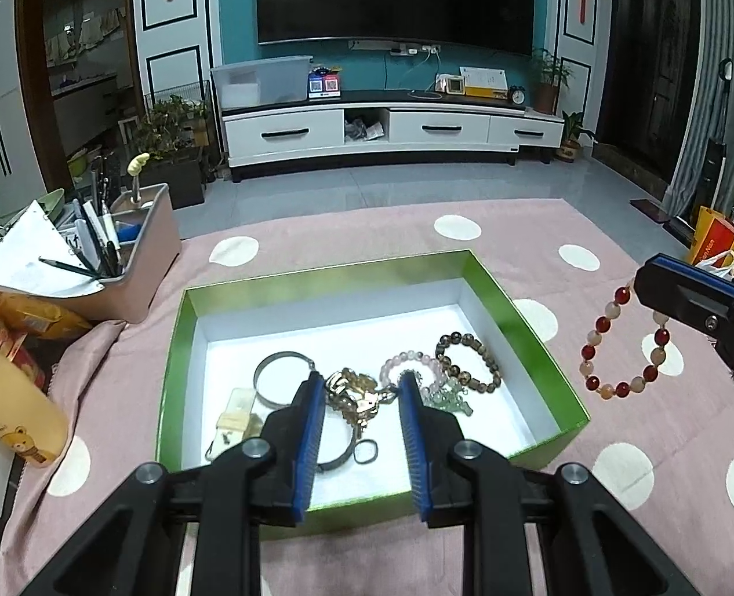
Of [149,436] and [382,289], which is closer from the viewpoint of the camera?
[149,436]

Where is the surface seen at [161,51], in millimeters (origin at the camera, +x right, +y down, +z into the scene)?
(-1106, -1332, 1338)

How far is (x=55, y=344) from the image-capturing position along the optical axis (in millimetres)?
306

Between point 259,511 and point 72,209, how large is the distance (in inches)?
20.47

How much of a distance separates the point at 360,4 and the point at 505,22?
0.902m

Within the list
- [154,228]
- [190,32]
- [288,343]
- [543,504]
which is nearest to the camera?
[543,504]

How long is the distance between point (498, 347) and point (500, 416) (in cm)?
6.3

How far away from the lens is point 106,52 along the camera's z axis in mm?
2213

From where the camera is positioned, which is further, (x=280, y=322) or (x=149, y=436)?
(x=280, y=322)

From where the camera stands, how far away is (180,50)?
1373mm

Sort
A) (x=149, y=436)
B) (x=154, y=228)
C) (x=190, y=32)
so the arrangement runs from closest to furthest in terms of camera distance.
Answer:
(x=149, y=436), (x=154, y=228), (x=190, y=32)

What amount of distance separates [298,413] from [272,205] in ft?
5.091

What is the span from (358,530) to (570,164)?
8.816ft

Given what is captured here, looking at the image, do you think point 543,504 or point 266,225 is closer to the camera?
point 543,504

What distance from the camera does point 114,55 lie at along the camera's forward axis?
7.462 feet

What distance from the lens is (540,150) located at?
2048 mm

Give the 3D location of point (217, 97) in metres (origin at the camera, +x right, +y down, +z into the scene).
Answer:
(-0.709, -0.955, 1.397)

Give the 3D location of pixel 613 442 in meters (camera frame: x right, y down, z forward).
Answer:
(0.223, 0.132, 0.246)

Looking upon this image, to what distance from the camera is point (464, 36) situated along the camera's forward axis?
1614 mm

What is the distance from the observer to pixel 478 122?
175.5 cm

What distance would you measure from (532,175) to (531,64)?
0.822 m

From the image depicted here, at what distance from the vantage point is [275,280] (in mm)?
306

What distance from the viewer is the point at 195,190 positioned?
1516 millimetres
